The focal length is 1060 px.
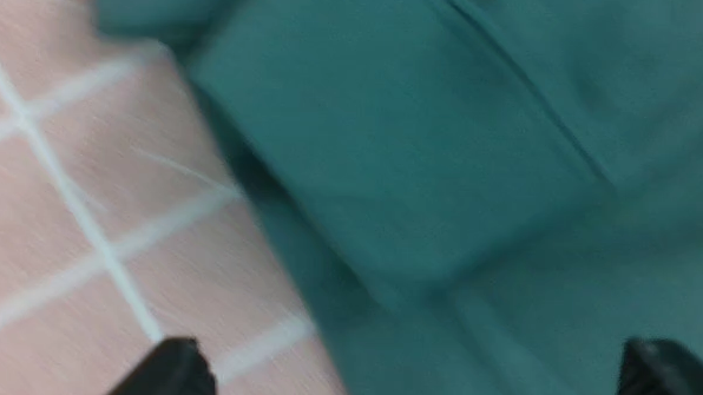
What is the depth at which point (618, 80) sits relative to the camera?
0.825ft

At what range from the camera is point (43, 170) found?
25.7 centimetres

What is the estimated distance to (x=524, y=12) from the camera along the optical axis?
247 mm

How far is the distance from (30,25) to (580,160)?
0.134m

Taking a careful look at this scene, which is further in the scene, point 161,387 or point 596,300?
point 596,300

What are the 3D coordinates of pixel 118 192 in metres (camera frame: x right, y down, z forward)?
(-0.056, -0.001, 0.258)

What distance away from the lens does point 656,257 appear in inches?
10.30

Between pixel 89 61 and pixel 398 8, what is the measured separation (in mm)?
74

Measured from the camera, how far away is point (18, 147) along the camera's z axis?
0.256 metres

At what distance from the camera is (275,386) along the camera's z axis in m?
0.266

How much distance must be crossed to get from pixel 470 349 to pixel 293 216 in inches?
2.13

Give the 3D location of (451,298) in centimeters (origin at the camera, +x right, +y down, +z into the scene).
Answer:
(2.4, 2.5, 26.0)

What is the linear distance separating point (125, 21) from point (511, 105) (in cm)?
9.3

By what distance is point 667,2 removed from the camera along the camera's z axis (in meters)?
0.250

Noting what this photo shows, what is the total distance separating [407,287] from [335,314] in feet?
0.065

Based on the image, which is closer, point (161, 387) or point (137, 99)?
point (161, 387)

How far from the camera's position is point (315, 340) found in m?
0.264

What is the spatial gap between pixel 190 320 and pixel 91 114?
55 mm

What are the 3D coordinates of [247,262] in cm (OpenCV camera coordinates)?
(-2.5, 1.6, 26.1)

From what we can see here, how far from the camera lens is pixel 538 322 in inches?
10.31

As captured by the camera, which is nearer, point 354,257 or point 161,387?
point 161,387
